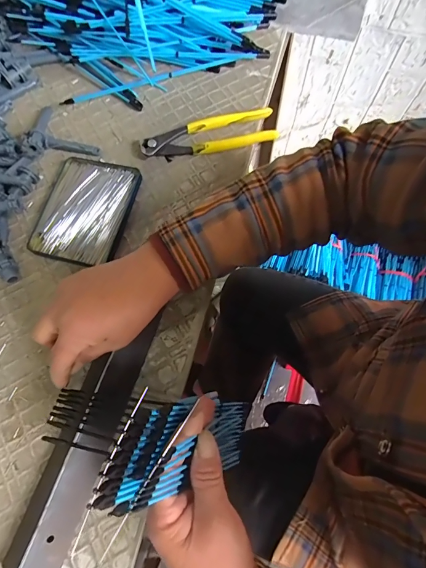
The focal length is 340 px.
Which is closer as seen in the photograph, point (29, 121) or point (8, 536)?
point (8, 536)

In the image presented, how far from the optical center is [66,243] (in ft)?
1.272

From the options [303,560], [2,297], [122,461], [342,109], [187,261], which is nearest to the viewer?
[122,461]

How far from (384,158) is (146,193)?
0.257 m

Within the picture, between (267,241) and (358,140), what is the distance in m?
0.106

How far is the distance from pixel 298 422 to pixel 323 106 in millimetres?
702

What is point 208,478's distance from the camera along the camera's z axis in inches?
9.44

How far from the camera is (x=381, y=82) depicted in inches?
27.51

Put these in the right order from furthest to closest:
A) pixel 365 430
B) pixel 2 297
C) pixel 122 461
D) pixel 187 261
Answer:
pixel 2 297 → pixel 365 430 → pixel 187 261 → pixel 122 461

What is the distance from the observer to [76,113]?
45.3 centimetres

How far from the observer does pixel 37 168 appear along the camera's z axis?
0.428 metres

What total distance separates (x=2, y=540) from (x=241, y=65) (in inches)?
23.04

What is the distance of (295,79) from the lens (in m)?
0.746

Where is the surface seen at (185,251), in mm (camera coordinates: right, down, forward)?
(-22, -26, 275)

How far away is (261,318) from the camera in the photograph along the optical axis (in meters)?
0.591

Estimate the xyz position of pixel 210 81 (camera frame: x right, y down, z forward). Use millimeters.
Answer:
(-3, -270, 458)

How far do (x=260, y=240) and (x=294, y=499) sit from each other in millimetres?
391

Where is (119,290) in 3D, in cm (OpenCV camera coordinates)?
(-7.4, 0.5, 27.1)

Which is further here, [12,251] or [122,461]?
[12,251]

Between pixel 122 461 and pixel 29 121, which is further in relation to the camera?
pixel 29 121

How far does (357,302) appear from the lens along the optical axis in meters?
0.538

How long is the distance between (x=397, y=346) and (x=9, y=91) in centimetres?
55.3

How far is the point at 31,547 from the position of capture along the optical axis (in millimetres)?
276
